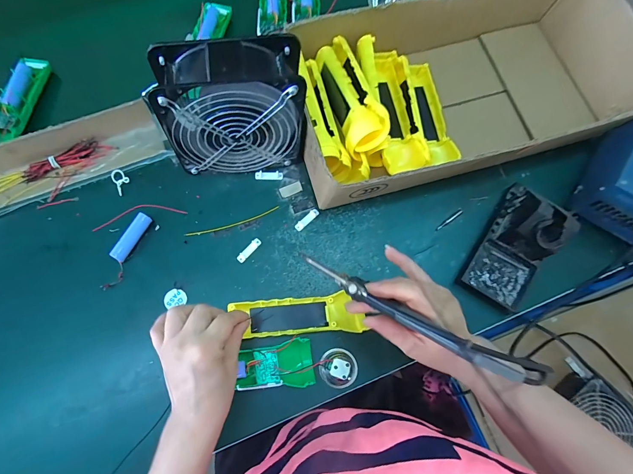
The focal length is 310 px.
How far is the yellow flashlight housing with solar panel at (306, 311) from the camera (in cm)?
37.7
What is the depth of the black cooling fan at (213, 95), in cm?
35.9
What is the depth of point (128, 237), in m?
0.388
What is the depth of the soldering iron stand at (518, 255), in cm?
37.2
